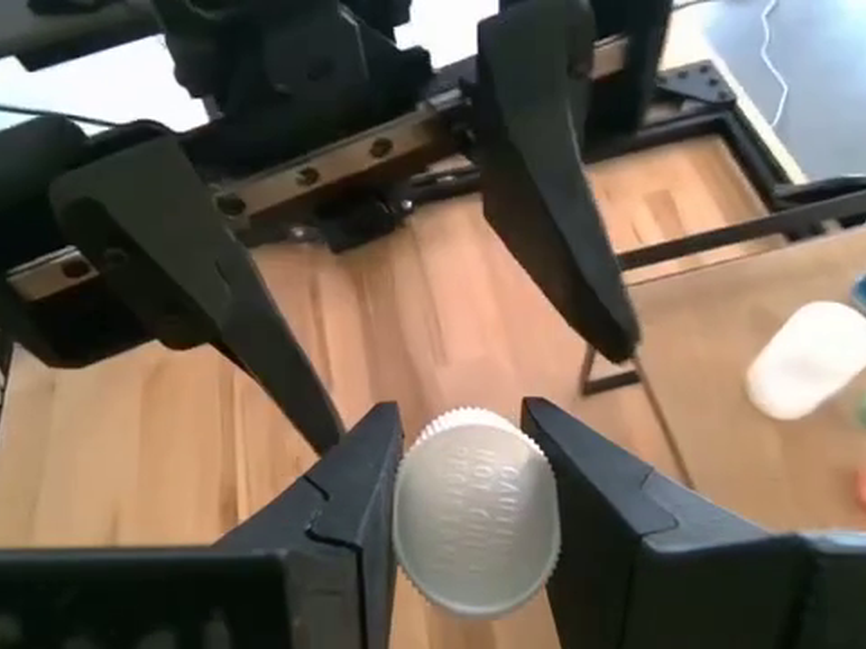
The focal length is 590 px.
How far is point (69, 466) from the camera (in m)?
0.50
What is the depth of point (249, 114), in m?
0.14
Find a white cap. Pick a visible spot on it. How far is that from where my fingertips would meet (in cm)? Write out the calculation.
Where the fingertips would meet: at (466, 424), depth ~ 10.9 cm
White cap: at (810, 357), depth ~ 24.1 cm
Ahead = object depth - fingertip depth = 24.1 - 10.9 = 13.2 cm
Right of the fingertips ~ 15.6 cm
Down from the fingertips ~ -0.5 cm
Distance = sqrt(ahead**2 + right**2 + down**2) = sqrt(13.2**2 + 15.6**2 + (-0.5)**2) = 20.4 cm
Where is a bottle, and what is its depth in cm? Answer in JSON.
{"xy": [477, 509], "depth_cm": 8.2}
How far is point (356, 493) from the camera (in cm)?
6.9
